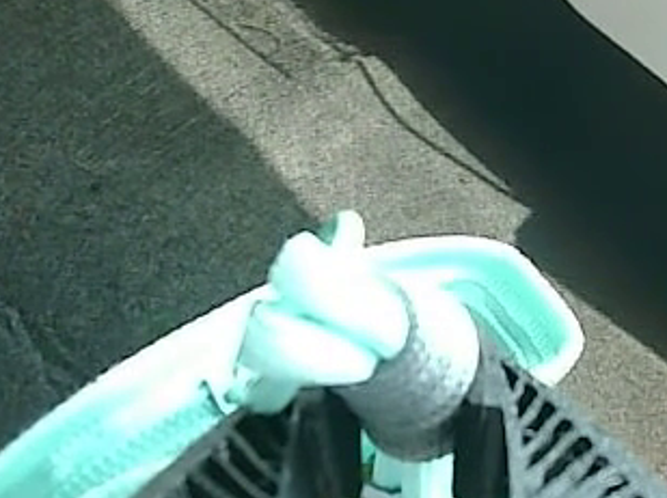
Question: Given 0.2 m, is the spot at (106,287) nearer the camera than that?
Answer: No.

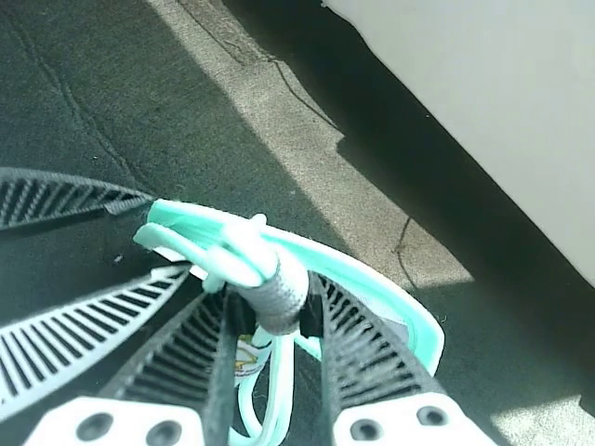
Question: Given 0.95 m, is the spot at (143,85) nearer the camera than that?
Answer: Yes.

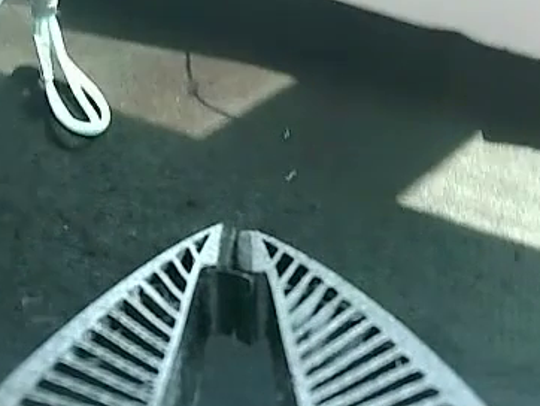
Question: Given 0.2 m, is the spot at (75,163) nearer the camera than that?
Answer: No.

